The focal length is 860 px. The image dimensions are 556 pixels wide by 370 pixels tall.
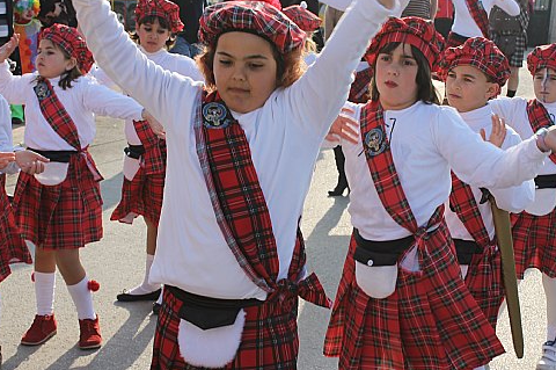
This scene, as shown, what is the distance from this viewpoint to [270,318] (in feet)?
8.87

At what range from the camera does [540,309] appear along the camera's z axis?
5.42 m

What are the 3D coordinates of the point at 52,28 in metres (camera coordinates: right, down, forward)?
(-1.22, -0.85, 4.71)

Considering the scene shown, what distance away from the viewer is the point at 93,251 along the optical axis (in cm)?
627

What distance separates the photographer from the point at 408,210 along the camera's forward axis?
3.20 metres

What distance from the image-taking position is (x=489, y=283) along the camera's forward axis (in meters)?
3.72

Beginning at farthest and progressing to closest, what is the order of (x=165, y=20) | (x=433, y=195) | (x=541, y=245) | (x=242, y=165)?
(x=165, y=20)
(x=541, y=245)
(x=433, y=195)
(x=242, y=165)

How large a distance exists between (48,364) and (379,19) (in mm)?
2929

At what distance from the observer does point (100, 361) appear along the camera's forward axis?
4510 millimetres

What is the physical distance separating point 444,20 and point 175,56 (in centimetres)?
1237

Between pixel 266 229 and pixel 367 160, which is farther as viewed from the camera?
pixel 367 160

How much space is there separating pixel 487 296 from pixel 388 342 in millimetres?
673

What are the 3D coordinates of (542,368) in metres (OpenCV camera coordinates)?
(1.39, 0.96, 4.48)

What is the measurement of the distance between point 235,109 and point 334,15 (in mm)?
9048

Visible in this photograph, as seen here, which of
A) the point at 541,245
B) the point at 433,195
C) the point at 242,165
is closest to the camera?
the point at 242,165

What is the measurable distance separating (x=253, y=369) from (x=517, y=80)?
11.7 meters

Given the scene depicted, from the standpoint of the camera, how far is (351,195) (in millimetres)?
3441

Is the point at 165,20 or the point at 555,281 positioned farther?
the point at 165,20

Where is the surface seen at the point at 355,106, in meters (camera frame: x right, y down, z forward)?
(0.32, -0.33, 3.57)

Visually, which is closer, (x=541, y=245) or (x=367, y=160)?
(x=367, y=160)

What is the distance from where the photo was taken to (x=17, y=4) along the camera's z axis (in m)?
9.51

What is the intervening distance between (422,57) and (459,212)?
76 centimetres

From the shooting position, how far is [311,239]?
22.3 ft
